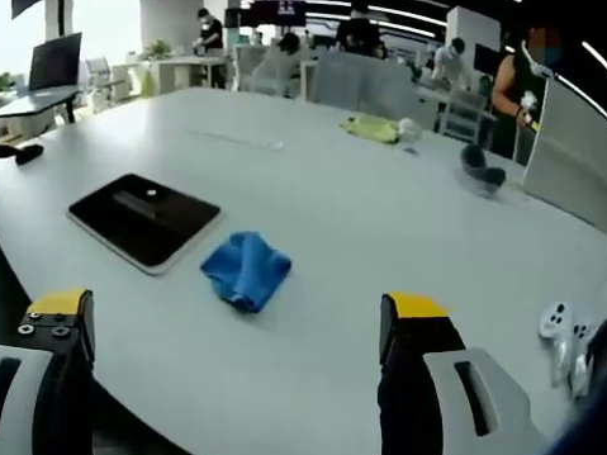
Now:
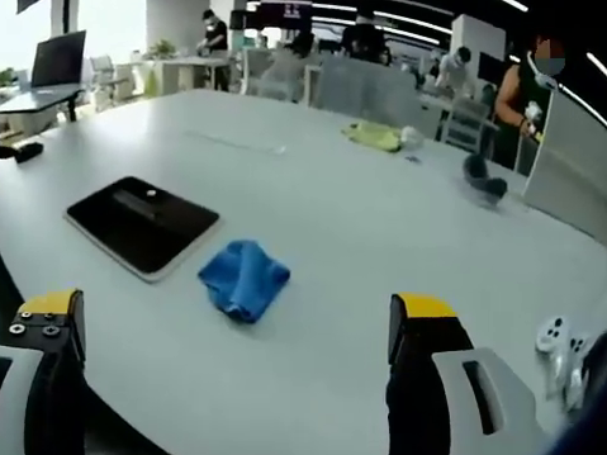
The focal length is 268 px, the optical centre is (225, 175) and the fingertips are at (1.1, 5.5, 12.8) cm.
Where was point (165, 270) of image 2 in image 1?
[168, 263]
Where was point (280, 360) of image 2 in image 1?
[285, 349]
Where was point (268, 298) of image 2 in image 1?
[270, 288]
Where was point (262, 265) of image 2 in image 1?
[264, 256]
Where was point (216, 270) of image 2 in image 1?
[218, 262]
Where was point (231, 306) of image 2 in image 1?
[235, 295]
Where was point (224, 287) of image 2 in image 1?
[228, 277]
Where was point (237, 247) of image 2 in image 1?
[239, 239]
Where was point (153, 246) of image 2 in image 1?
[155, 240]
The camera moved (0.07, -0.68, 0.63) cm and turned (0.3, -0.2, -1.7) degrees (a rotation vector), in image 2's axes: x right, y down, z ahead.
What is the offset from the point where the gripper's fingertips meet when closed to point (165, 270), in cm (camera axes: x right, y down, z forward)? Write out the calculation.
Match in image 1: (168, 263)
Lens distortion: small
Without the rotation = (168, 263) rotated by (-0.3, 0.2, 1.7) degrees = (166, 263)
Disparity in y = 263 − 270 = -7 px, too small to triangulate
Depth by eye ≈ 30.6 cm
Right of the camera ≈ -7.4 cm
Down from the camera ≈ 11.6 cm
From the fingertips = (right, down, depth) − fingertips = (-7.4, 11.6, 30.6) − (1.1, 5.5, 12.8) = (-8.5, 6.1, 17.8) cm
Between the fingers? no
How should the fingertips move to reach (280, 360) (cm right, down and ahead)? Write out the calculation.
Match in image 1: (285, 349)
Lens distortion: too large to triangulate
Depth by eye ≈ 20.9 cm
Right of the camera ≈ 5.3 cm
Down from the camera ≈ 17.9 cm
From the fingertips = (right, down, depth) − fingertips = (5.3, 17.9, 20.9) − (1.1, 5.5, 12.8) = (4.2, 12.4, 8.1) cm
Between the fingers? no
